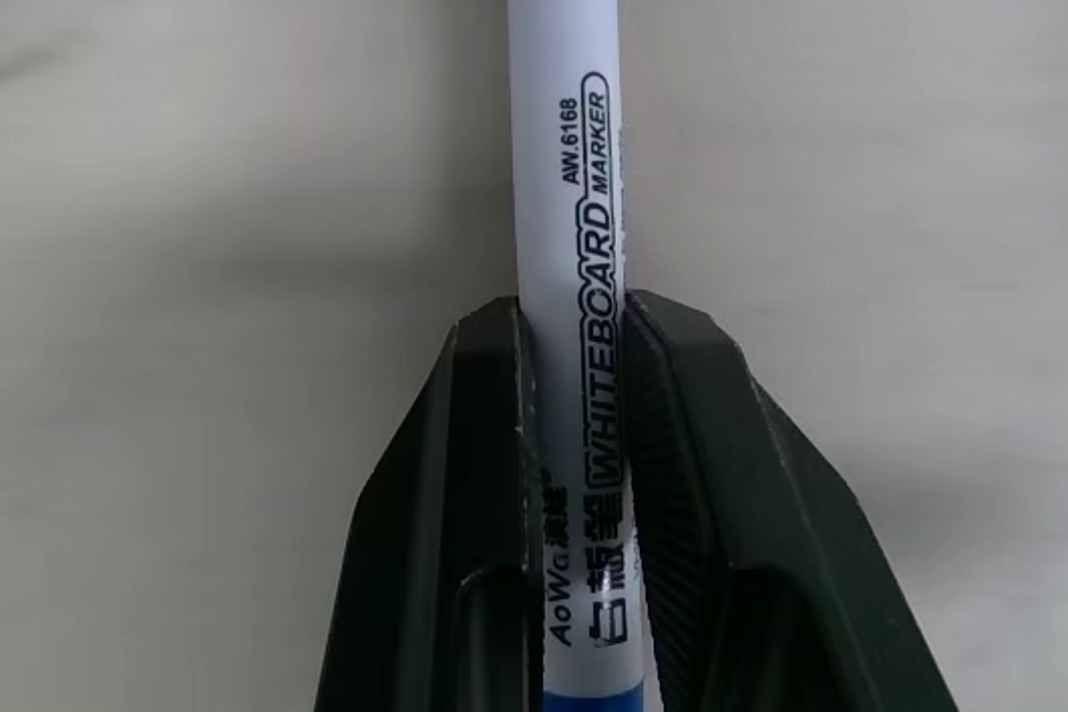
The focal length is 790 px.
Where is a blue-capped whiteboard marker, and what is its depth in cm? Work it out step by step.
Pixel: (564, 5)
Edges: (520, 307), (623, 303)
Size in pixels = √((623 − 520)² + (307 − 303)²) = 103 px
Physical size ≈ 1.2 cm
Distance from the camera = focal length × physical size ÷ size in pixels = 790 × 1.2 ÷ 103 = 9.2 cm
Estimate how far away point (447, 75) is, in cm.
10.6
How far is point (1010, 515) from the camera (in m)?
0.10
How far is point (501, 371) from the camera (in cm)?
7.5
